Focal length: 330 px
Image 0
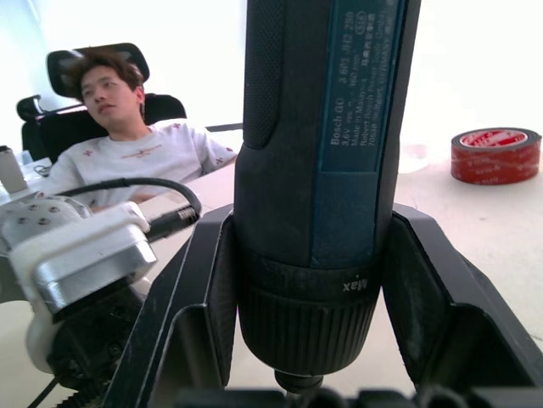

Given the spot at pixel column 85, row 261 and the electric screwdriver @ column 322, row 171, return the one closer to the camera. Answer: the electric screwdriver @ column 322, row 171
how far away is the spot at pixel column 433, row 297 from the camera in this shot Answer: 0.061 metres
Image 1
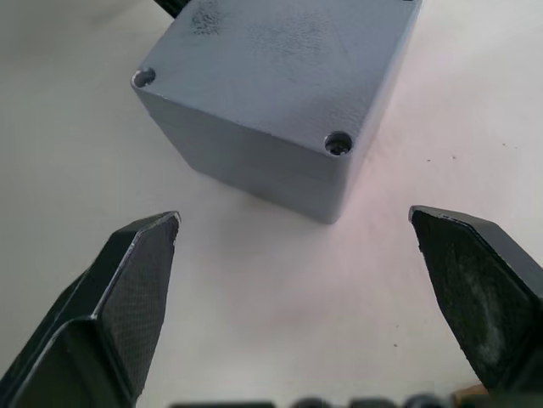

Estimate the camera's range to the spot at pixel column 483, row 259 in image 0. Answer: 0.333 metres
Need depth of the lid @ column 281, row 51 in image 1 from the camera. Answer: 0.107 metres
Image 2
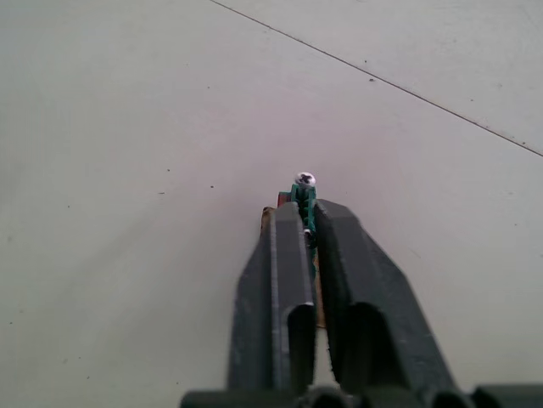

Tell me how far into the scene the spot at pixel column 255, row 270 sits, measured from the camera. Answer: 0.070 metres
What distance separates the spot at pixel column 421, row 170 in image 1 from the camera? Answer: 0.156 metres
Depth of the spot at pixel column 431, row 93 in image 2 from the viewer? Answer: 0.182 metres
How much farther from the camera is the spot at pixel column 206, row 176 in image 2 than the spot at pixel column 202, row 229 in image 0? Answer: 0.074 metres
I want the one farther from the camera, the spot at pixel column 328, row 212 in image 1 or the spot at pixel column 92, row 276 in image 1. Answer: the spot at pixel column 328, row 212 in image 1
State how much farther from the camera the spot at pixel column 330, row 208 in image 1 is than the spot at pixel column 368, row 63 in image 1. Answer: 0.029 metres
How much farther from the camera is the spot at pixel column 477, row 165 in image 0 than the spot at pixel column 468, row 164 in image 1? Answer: 0.327 metres
